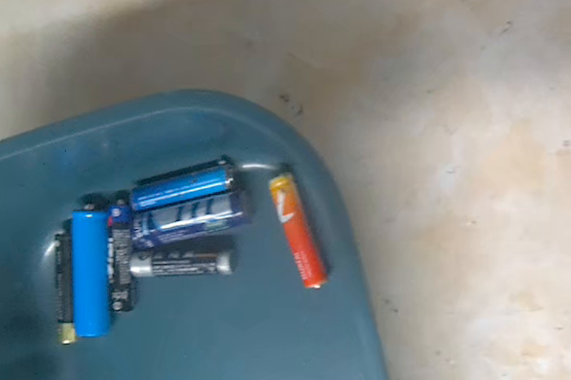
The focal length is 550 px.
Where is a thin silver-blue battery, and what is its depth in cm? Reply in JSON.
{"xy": [205, 180], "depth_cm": 21.1}
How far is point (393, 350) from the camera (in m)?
0.22
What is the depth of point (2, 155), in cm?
16.8
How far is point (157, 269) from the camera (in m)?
0.22
